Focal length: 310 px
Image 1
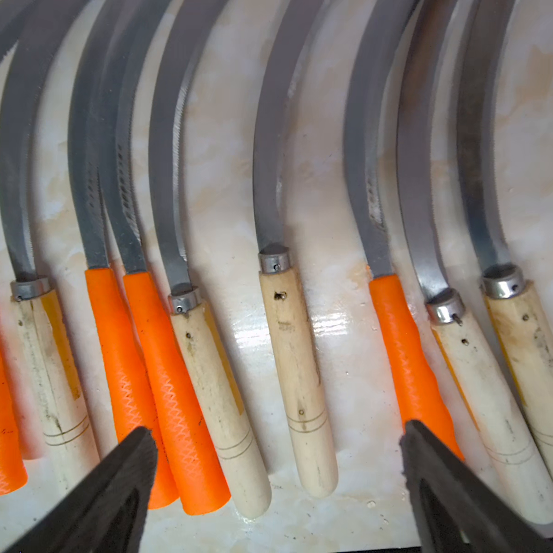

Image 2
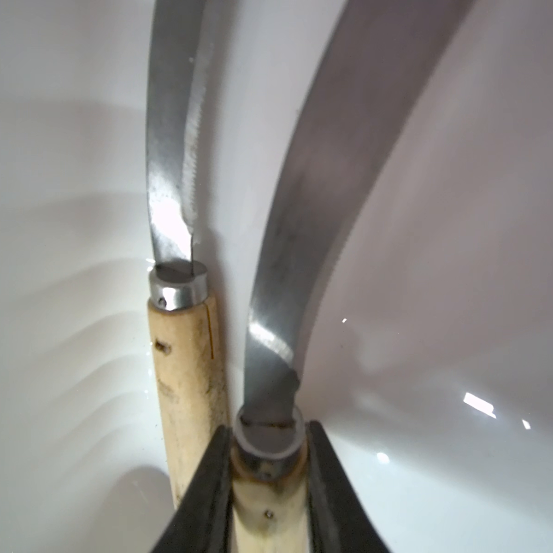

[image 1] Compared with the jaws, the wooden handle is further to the right in the image.
